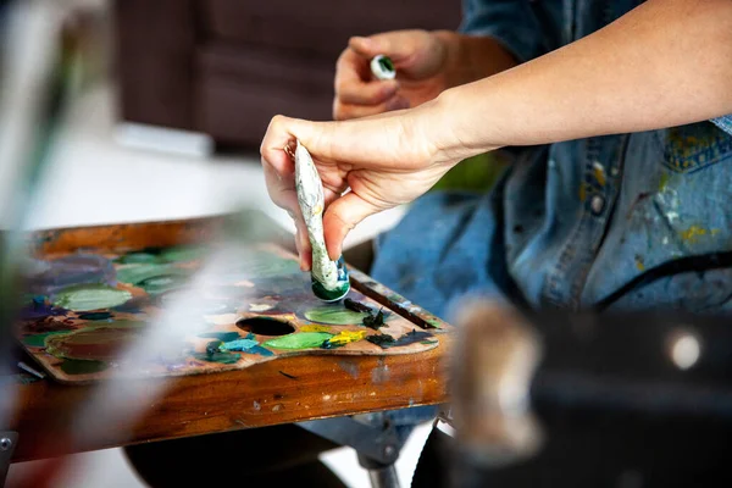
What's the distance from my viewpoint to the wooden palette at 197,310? Close to 121 cm.
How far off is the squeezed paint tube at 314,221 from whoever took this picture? Looks like 119 cm.
